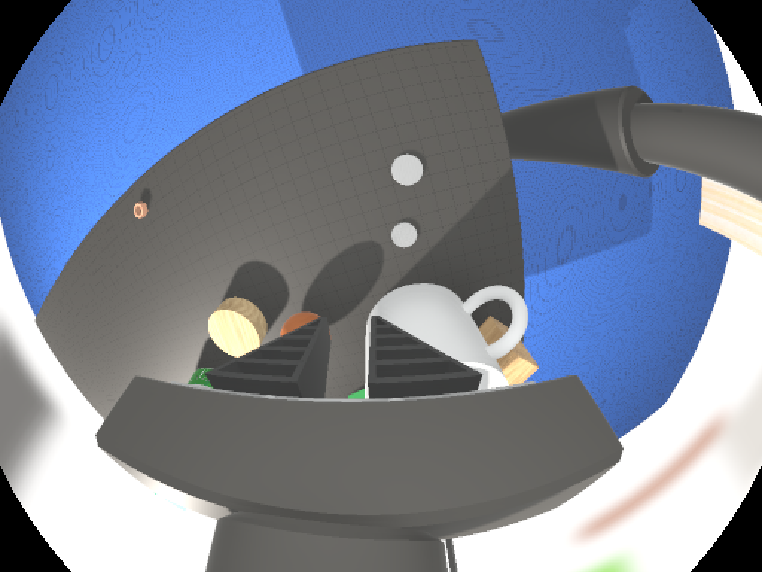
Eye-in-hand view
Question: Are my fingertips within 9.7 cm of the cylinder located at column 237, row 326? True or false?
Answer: false

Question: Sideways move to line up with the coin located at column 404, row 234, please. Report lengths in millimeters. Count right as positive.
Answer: +32

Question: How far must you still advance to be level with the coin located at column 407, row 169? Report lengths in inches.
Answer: 3.3

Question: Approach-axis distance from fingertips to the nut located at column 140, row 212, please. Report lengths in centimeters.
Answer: 8.1

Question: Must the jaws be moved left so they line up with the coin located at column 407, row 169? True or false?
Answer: false

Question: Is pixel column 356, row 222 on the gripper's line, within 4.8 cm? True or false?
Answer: true

